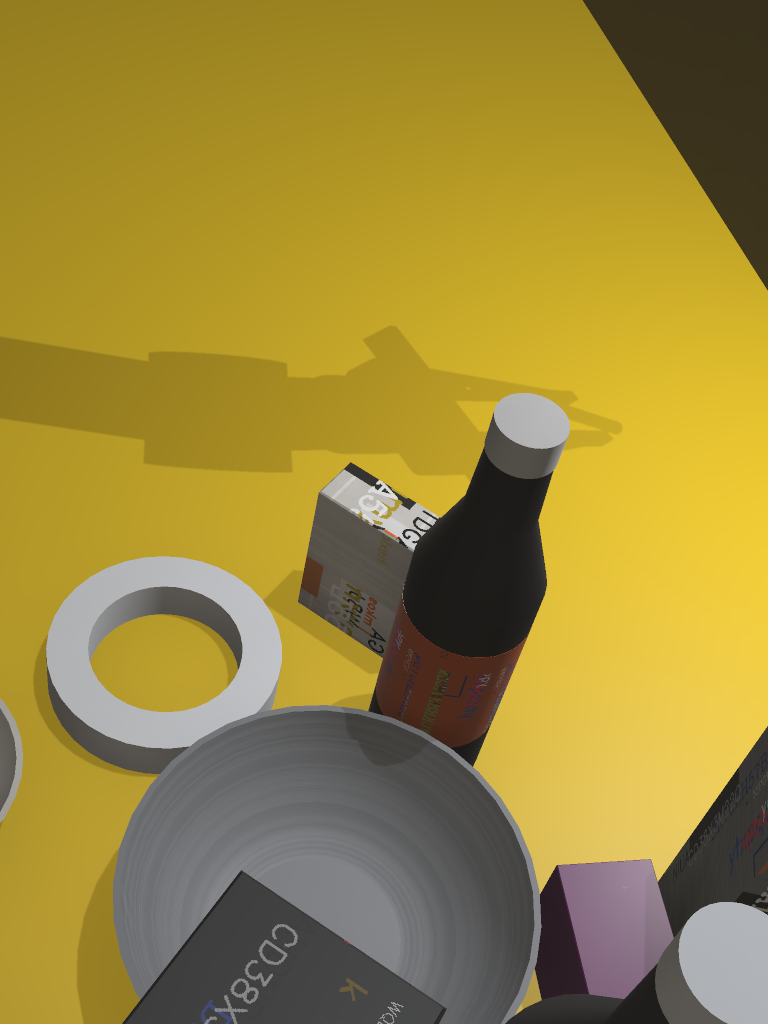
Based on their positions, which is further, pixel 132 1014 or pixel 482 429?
pixel 482 429

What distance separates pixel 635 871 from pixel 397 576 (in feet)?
0.59

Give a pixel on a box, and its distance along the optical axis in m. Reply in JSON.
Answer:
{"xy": [361, 555], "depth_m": 0.670}

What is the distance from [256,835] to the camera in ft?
2.04

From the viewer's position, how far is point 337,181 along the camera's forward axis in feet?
3.24

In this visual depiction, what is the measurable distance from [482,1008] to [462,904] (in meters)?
0.06

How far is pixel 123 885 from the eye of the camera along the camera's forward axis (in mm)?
553

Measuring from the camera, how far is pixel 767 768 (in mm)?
533

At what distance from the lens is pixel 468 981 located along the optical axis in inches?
22.83

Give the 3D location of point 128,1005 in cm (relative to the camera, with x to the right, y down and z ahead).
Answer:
(-10.9, 21.1, 57.1)

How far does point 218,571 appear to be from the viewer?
702 millimetres

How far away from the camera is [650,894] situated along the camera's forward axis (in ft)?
1.90

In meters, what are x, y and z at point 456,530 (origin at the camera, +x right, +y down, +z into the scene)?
(0.030, 0.008, 0.551)

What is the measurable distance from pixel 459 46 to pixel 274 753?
0.74 m

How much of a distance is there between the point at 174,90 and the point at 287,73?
98 millimetres

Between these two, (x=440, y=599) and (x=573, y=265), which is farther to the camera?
(x=573, y=265)

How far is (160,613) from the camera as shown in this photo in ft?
2.32

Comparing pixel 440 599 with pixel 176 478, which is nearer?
pixel 440 599
